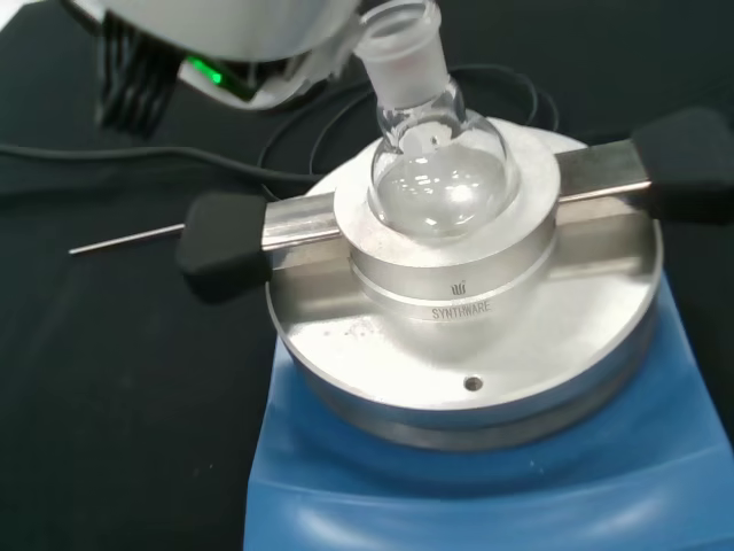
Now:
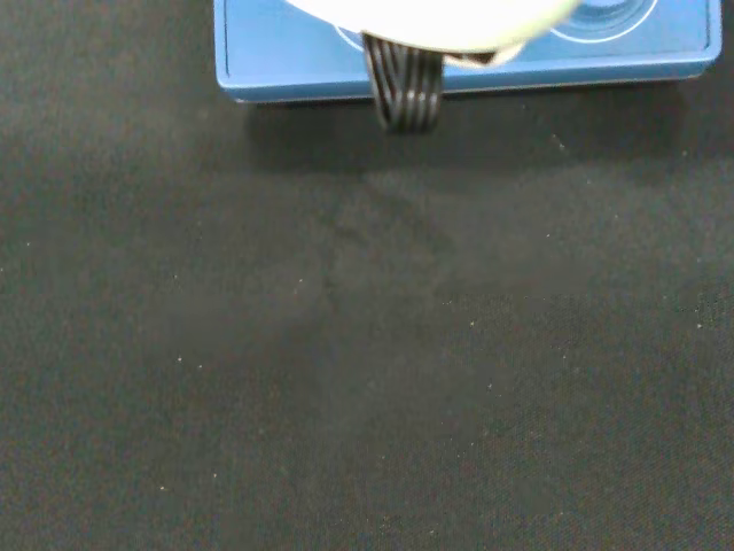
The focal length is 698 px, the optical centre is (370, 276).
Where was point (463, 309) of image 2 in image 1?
out of view
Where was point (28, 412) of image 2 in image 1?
out of view
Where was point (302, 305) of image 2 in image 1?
out of view
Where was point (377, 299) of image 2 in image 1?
out of view
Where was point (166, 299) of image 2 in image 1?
out of view
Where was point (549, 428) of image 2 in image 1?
out of view
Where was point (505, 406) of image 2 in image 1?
out of view
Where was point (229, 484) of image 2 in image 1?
out of view
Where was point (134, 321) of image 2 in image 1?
out of view
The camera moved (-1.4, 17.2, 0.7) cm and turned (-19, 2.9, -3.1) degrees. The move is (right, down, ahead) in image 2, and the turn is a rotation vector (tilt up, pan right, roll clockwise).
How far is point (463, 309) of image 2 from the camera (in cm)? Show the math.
Match in image 1: out of view, so can't triangulate
Depth by eye ≈ 21.4 cm
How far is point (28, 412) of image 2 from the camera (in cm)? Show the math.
Match in image 1: out of view, so can't triangulate
Depth by eye ≈ 21.3 cm
